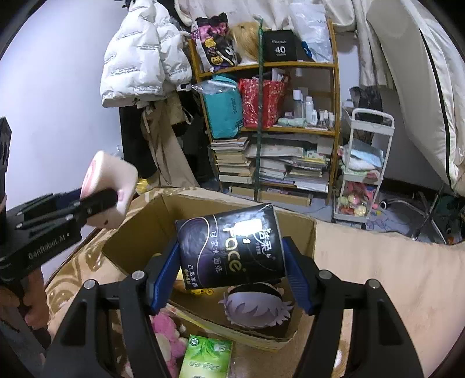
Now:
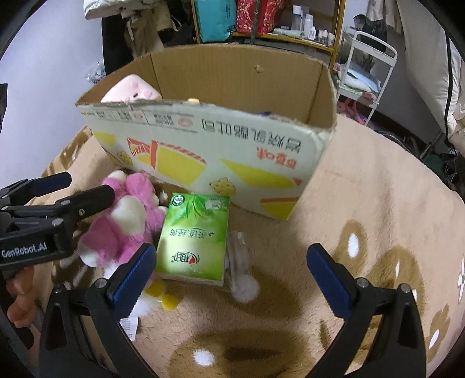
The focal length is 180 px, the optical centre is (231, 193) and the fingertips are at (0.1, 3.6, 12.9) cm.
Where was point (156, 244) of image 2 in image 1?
[179, 368]
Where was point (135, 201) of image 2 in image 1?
[162, 338]
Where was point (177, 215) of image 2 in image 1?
[194, 353]
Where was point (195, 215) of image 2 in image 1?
[207, 354]
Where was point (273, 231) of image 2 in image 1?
[266, 358]
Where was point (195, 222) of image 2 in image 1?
[207, 359]
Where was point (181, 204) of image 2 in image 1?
[197, 345]
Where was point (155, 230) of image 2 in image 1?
[178, 357]
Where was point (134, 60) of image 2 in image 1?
[146, 201]
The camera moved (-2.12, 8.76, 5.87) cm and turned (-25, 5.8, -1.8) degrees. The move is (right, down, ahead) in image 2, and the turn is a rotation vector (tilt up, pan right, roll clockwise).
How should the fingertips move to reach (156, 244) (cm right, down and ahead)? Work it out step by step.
In image 1: (179, 368)
Lens distortion: too large to triangulate
Depth by eye ~ 14.1 cm
Right of the camera ~ -6.5 cm
Down from the camera ~ 4.4 cm
From the fingertips = (right, down, depth) - fingertips = (-6.5, 4.4, 14.1) - (0.1, 3.6, 12.9) = (-6.6, 0.8, 1.2) cm
Would closing now pinch that exact spot? no
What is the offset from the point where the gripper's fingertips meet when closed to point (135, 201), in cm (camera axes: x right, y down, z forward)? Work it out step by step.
In image 1: (162, 338)
Lens distortion: too large to triangulate
Depth by eye ~ 14.2 cm
Right of the camera ~ -8.4 cm
Down from the camera ~ 0.7 cm
From the fingertips = (right, down, depth) - fingertips = (-8.4, 0.7, 14.2) - (0.1, 3.6, 12.9) = (-8.5, -2.9, 1.3) cm
Would closing now pinch that exact spot? no
